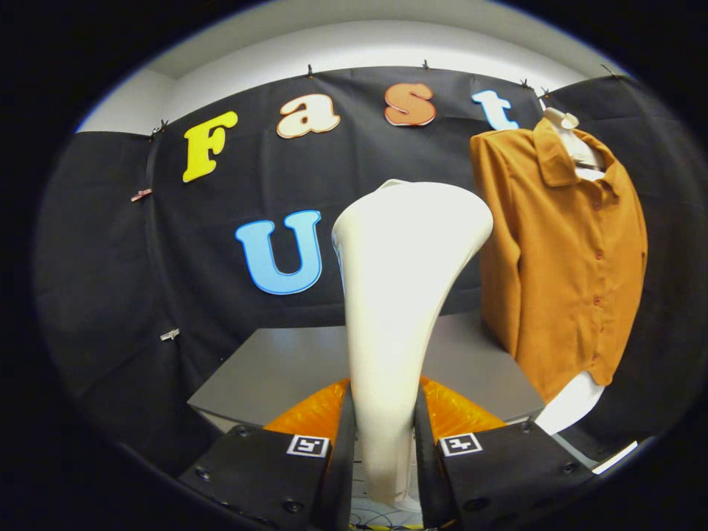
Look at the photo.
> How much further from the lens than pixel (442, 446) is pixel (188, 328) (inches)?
~34.8 inches
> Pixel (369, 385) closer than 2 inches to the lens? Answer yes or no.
no
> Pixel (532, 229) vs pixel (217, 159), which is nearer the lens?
pixel (532, 229)
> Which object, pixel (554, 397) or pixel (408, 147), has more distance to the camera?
pixel (408, 147)
